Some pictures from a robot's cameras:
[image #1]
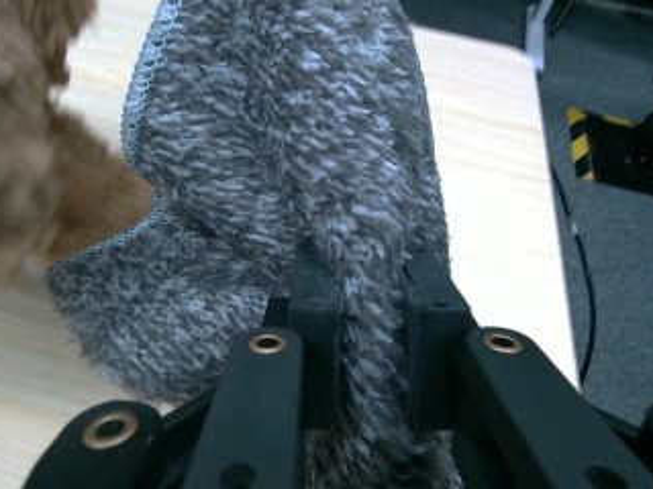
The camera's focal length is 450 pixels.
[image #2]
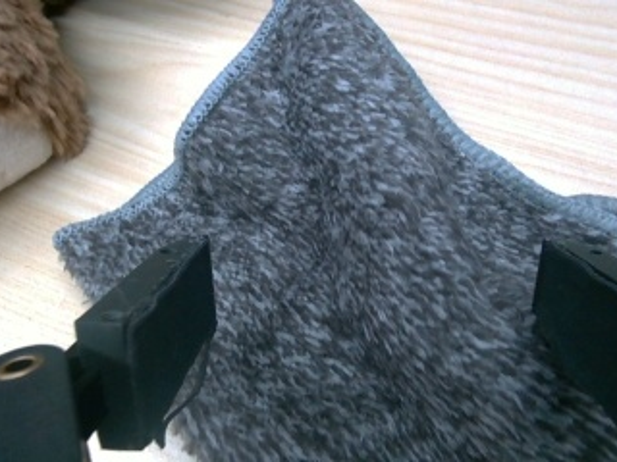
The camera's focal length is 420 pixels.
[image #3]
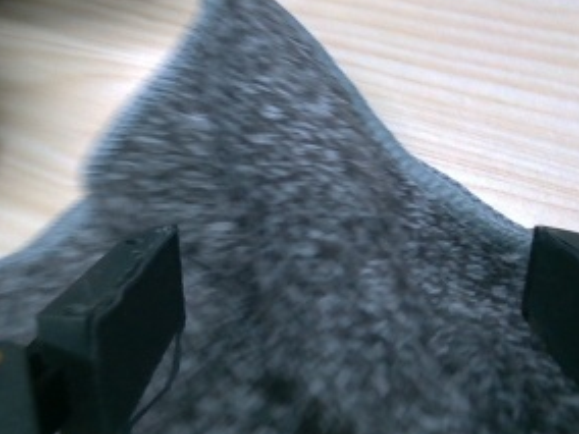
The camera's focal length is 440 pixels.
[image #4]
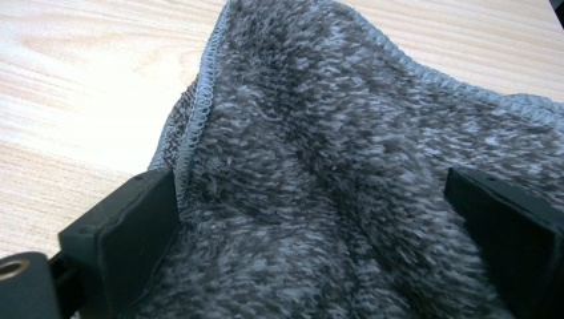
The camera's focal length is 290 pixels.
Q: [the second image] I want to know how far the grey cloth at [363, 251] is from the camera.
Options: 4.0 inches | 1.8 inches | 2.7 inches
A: 4.0 inches
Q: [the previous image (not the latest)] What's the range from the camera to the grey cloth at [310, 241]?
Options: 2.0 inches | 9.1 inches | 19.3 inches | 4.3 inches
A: 4.3 inches
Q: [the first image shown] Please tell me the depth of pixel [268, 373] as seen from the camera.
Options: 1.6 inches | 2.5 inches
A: 2.5 inches
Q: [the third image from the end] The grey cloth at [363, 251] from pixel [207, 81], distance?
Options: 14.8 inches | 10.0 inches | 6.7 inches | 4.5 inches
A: 4.5 inches
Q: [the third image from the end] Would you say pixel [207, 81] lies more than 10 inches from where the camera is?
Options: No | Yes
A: No
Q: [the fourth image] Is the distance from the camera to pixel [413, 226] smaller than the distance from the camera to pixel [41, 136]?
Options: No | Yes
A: Yes
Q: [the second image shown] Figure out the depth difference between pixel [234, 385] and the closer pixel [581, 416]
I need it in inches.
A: 0.9 inches
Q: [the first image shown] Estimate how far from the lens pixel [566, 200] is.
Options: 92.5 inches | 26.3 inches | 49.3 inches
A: 49.3 inches
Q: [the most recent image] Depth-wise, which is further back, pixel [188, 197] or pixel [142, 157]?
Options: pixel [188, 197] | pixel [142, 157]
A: pixel [142, 157]
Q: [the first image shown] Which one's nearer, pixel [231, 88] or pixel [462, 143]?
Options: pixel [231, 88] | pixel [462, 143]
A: pixel [231, 88]
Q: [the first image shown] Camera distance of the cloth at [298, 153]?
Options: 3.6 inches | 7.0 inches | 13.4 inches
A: 3.6 inches
